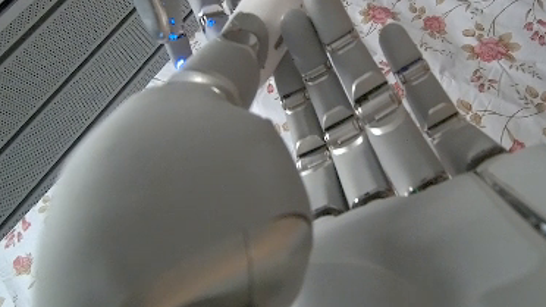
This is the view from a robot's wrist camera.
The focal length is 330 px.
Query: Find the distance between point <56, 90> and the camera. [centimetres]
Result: 139.6
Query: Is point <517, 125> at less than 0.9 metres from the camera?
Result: Yes
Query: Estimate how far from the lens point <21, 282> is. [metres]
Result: 0.715
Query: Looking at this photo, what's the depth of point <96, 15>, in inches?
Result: 53.0
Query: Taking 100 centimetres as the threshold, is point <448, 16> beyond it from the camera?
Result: No
